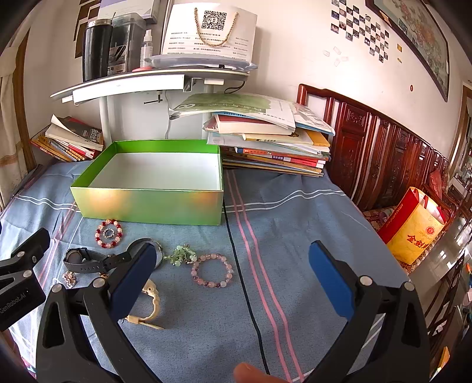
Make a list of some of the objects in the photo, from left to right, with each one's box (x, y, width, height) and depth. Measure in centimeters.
green open box: [71, 140, 152, 85]; 37.8 cm
pink bead bracelet: [95, 219, 27, 29]; 24.8 cm
book: [170, 93, 125, 40]; 35.4 cm
pink bead bracelet: [191, 253, 43, 35]; 21.1 cm
book: [207, 132, 123, 29]; 39.9 cm
book: [212, 114, 79, 21]; 35.5 cm
book: [235, 147, 94, 17]; 39.8 cm
book: [242, 128, 71, 17]; 41.4 cm
book: [290, 103, 45, 33]; 37.4 cm
book: [304, 130, 26, 18]; 42.6 cm

